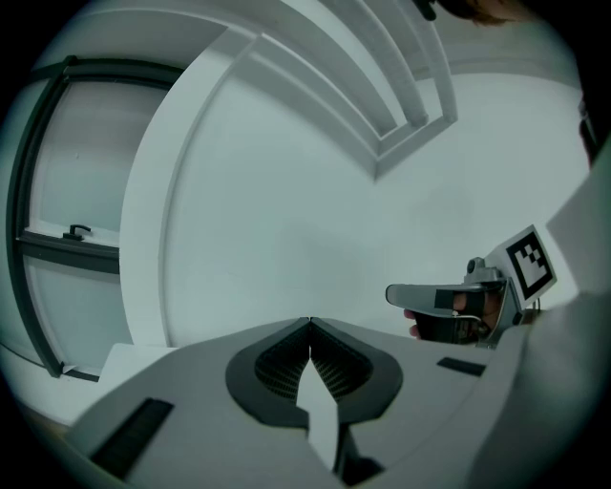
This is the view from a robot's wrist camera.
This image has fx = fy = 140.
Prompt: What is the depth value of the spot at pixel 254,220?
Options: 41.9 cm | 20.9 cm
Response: 41.9 cm

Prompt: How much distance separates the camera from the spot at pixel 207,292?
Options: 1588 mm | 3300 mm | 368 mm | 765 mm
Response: 368 mm

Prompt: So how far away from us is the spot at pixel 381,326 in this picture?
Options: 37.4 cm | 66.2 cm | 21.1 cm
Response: 66.2 cm

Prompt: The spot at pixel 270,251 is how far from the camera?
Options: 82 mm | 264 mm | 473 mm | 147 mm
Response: 473 mm

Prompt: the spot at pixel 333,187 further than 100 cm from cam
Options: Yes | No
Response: No

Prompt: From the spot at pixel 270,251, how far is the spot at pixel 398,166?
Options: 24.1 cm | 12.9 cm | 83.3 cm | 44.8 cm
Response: 83.3 cm

